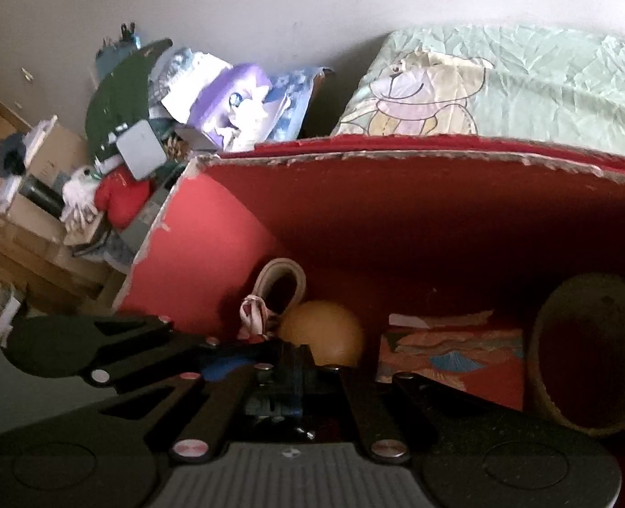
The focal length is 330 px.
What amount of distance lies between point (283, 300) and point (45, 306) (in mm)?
2298

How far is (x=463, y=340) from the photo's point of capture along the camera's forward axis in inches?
6.18

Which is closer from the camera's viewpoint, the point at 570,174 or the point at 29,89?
the point at 570,174

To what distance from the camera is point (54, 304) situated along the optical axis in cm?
178.7

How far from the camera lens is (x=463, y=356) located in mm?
153

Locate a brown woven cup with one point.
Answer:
(592, 349)

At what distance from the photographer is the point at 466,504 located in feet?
0.122

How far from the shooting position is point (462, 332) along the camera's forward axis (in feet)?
0.525

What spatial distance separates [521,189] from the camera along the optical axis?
0.114m

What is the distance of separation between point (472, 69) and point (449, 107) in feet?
0.263

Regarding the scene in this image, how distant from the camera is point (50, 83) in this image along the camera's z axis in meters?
0.934

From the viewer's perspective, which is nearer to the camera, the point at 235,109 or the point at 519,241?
the point at 519,241

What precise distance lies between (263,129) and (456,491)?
486 millimetres

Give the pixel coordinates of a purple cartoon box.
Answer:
[234, 101]

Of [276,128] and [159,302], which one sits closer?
[159,302]

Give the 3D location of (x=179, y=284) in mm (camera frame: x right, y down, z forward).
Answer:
(-84, 19, 204)

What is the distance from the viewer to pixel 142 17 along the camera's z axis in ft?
1.857

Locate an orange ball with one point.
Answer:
[323, 337]

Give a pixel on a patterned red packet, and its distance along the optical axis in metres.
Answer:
(452, 352), 0.156 metres

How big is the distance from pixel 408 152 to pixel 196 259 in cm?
15.1

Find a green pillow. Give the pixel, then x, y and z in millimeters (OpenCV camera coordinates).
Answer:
(496,78), at (210, -198, 304)

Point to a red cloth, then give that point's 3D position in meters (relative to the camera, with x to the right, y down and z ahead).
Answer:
(121, 195), at (-0.318, -0.102, 0.499)

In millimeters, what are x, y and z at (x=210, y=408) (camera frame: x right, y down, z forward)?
(-23, 35, 68)
